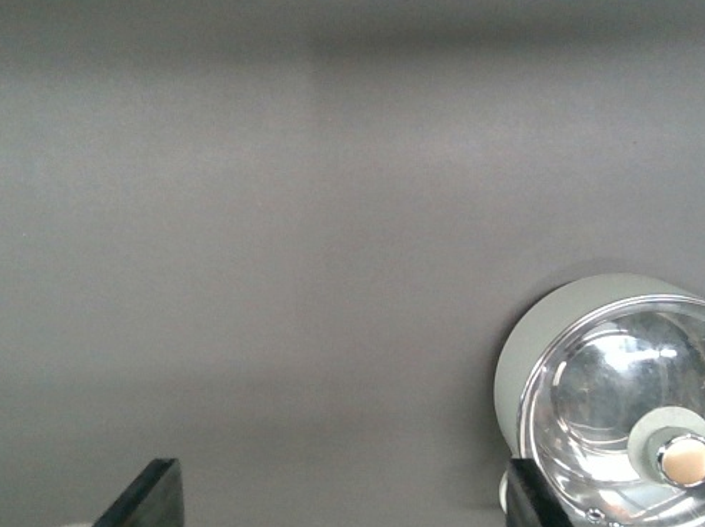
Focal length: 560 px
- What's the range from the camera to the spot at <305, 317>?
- 62.3 centimeters
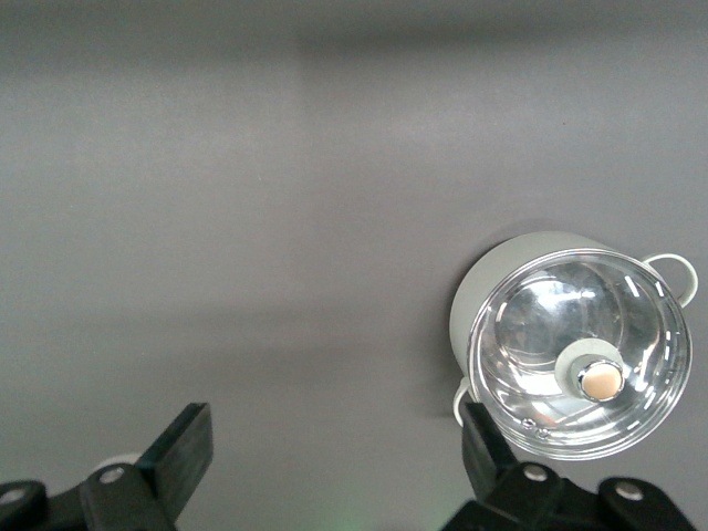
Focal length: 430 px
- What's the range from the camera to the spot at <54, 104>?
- 57.3 centimeters
